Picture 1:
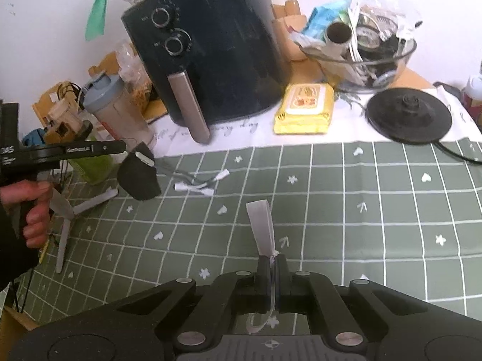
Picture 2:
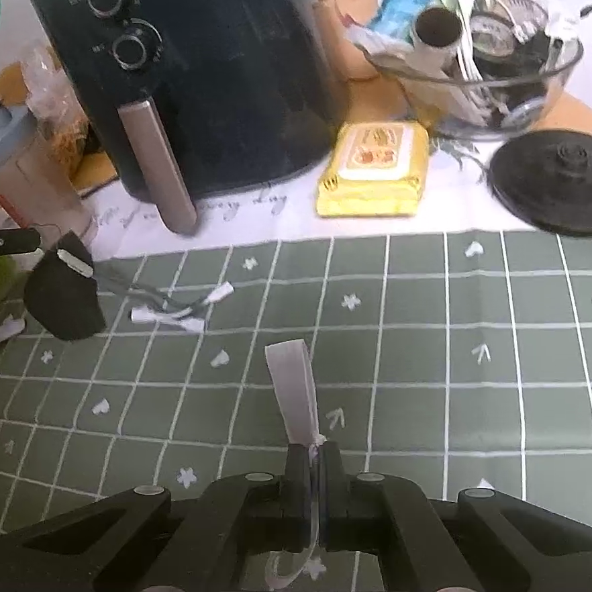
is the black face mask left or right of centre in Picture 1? left
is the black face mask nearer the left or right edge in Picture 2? left
